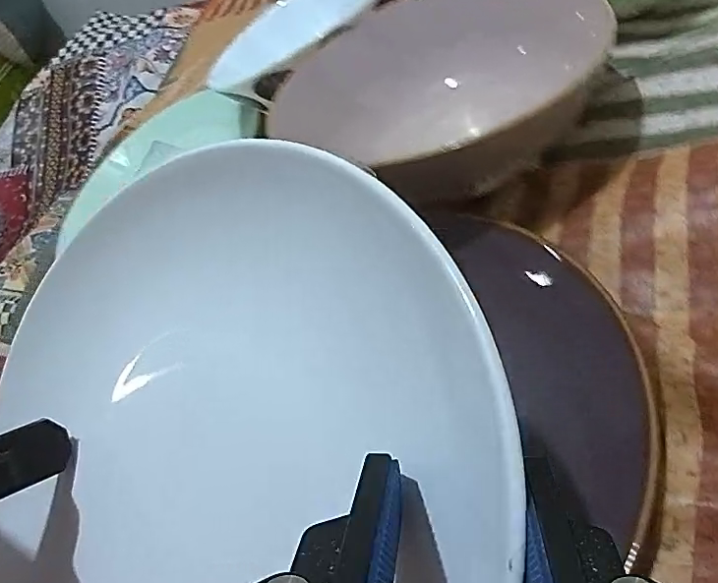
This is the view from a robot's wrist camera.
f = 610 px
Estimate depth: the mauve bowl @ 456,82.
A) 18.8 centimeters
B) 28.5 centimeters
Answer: B
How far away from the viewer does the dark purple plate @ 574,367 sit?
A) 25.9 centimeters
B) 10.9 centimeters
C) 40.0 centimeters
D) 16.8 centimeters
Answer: D
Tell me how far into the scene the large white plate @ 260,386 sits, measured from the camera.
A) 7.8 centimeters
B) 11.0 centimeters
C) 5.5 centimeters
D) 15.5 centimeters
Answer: D
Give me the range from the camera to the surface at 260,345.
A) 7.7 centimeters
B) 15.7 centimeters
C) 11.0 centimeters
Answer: B
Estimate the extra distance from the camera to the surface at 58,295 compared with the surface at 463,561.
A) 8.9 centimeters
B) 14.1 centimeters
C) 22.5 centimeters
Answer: A
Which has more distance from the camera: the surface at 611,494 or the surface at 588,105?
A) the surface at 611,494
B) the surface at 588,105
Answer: B
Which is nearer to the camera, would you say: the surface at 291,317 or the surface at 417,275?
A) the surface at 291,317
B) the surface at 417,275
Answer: B
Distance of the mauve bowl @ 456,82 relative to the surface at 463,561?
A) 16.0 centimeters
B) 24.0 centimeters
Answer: B
